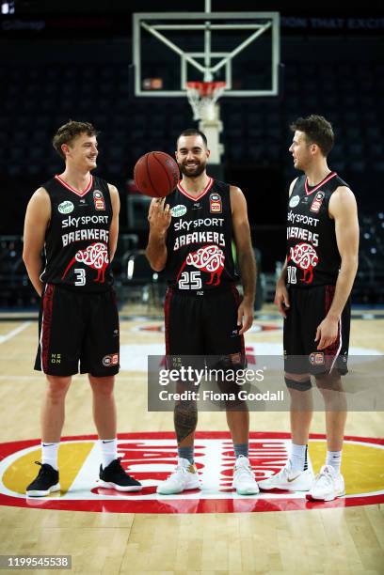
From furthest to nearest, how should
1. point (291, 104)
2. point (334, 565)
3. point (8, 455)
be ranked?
point (291, 104), point (8, 455), point (334, 565)

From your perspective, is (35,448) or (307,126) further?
(35,448)

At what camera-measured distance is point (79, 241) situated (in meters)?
4.19

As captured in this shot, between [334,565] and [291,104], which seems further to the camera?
[291,104]

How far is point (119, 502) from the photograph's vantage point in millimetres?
4023

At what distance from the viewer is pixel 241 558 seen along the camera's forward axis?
327 centimetres

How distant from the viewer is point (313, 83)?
19.9 meters

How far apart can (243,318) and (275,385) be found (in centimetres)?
262

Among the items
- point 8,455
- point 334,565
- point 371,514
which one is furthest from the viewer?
point 8,455

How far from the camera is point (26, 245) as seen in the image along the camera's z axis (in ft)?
13.8

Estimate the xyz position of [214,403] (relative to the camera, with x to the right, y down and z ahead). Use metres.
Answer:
(0.12, 0.62, 4.38)

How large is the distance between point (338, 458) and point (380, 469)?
0.55 meters

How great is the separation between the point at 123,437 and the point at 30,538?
1911 mm

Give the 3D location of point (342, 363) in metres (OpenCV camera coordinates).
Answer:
(0.76, 0.38, 4.16)

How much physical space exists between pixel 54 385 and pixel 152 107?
51.9 ft

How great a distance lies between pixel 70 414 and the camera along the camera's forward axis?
6086 mm

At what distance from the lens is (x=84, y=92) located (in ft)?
65.3

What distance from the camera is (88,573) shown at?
10.2 ft

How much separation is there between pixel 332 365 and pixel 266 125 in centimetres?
1500

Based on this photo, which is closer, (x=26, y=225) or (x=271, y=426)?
(x=26, y=225)

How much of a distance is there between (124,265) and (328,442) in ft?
31.3

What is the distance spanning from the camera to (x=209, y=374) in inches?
164

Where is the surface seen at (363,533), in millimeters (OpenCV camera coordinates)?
(740, 1061, 3535)
